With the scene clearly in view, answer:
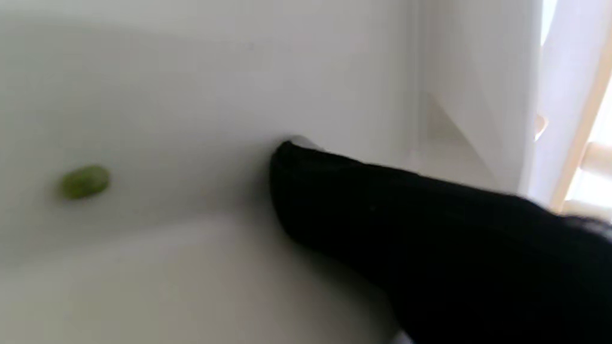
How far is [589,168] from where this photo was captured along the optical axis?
270 mm

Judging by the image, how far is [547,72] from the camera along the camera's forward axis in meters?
0.268

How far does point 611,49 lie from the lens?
22.6 cm

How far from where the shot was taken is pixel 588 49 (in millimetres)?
237

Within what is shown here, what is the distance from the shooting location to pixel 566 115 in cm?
27.0

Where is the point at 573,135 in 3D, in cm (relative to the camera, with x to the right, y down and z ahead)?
(23.3, -3.2, 27.1)

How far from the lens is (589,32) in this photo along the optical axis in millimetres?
231

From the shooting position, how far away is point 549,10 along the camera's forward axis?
0.245 metres

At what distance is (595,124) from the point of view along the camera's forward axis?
256 mm

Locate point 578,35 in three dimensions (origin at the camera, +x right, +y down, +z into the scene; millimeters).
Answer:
(209, -105, 238)

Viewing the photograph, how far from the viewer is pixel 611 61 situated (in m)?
0.230

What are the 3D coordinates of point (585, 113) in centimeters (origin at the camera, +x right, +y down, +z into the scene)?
(23.3, -4.9, 25.9)
